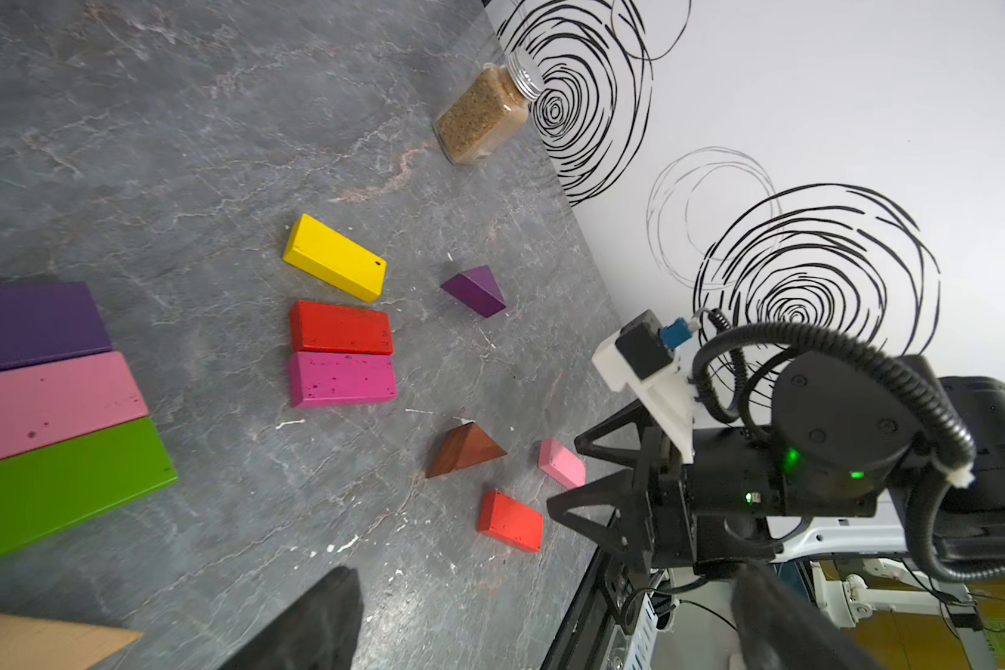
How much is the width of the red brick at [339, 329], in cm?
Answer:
3.0 cm
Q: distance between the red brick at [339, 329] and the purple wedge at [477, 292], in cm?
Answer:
13.5 cm
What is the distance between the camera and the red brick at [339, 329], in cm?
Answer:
25.6 cm
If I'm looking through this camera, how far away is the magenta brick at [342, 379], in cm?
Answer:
24.6 cm
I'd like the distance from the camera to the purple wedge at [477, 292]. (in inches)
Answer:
14.4 in
